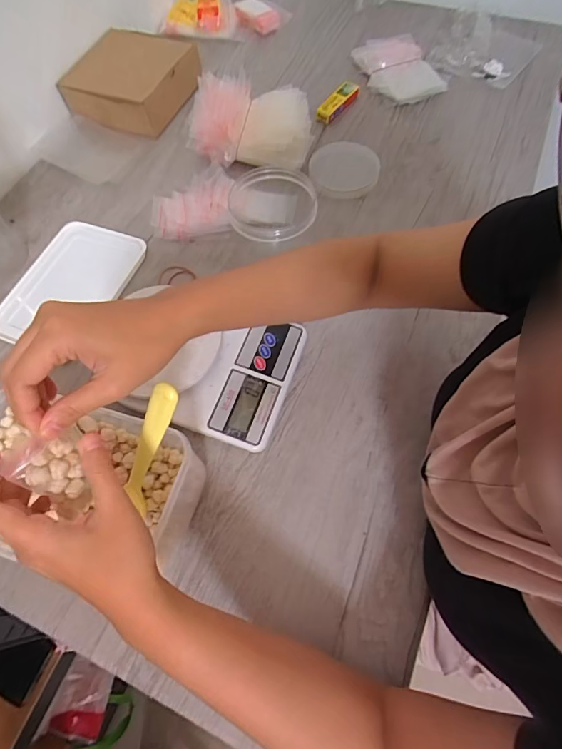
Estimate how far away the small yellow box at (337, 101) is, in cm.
63.6
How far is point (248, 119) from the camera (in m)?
0.556
